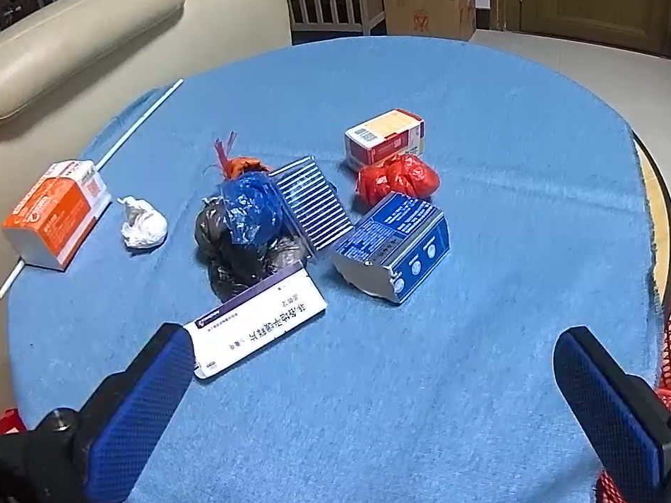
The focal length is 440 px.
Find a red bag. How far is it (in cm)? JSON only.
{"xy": [405, 174], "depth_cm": 42.5}
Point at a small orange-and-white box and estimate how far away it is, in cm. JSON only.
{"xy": [55, 215], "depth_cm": 40.8}
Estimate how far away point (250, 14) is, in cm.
96.9
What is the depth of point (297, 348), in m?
0.331
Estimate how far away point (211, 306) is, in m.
0.369
